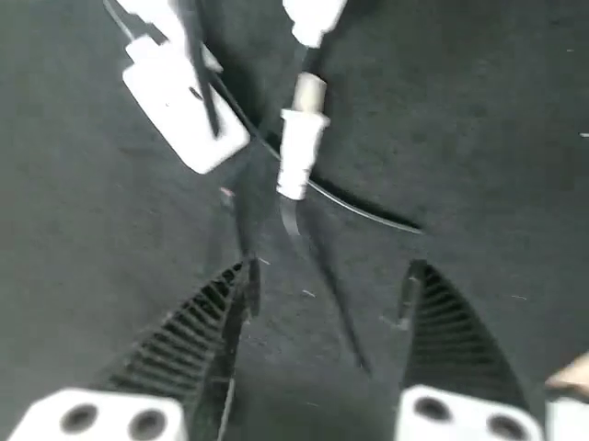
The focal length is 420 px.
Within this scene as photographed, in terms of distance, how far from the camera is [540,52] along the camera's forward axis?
6.44 inches

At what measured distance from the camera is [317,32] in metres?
0.164

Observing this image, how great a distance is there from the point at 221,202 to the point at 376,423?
0.169m

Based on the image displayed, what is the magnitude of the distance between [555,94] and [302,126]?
103 mm

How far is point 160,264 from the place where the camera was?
0.241 m

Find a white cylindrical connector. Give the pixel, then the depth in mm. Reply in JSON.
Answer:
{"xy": [300, 147], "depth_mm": 189}

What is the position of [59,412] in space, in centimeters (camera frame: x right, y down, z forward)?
(-4.0, 3.5, 7.3)

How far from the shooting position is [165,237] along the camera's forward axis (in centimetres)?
23.3

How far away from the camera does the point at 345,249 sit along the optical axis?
216mm

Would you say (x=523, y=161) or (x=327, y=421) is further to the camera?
(x=327, y=421)

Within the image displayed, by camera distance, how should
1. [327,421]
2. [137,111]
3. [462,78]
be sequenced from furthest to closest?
[327,421], [137,111], [462,78]

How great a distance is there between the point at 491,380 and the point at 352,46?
14.0cm

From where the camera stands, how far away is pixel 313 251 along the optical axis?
0.720 ft

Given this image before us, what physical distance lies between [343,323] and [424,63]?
14.1 centimetres

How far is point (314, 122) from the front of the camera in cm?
18.5

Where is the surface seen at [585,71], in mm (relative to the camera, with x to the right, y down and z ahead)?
(116, -56, 163)

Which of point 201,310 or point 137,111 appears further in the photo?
point 137,111

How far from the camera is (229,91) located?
0.192m

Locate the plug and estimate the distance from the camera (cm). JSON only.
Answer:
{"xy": [179, 106], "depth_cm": 18.1}
